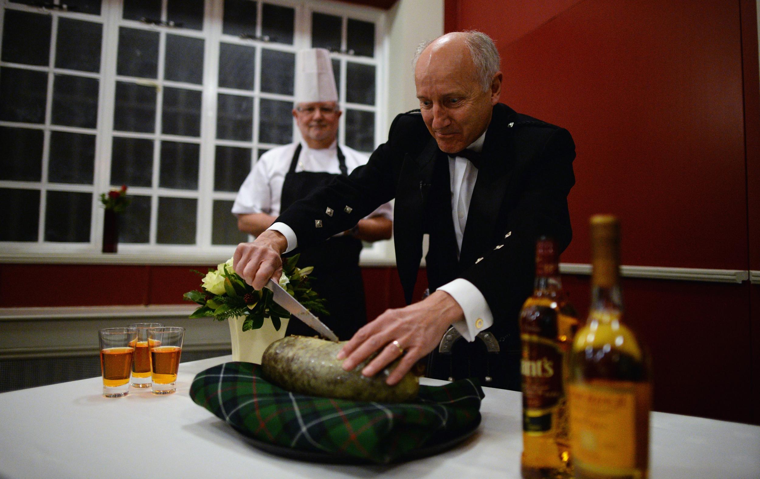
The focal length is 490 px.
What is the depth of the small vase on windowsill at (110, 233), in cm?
291.0
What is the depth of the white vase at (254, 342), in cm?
110.7
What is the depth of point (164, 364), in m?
0.967
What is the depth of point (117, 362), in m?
0.932
